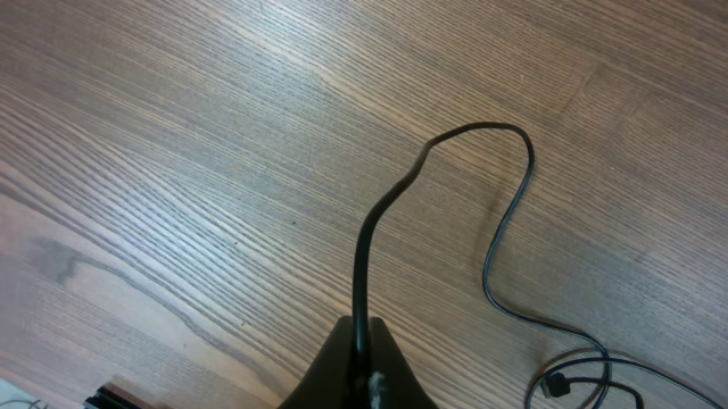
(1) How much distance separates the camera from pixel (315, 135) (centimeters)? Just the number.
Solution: 27.4
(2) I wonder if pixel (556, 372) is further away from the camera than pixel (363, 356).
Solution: yes
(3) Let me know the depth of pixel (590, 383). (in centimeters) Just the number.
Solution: 28.7
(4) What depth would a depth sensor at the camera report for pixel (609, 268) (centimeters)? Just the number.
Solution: 26.5
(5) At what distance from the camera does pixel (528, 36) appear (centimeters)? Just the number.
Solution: 24.0
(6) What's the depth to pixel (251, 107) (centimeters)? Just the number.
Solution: 27.5
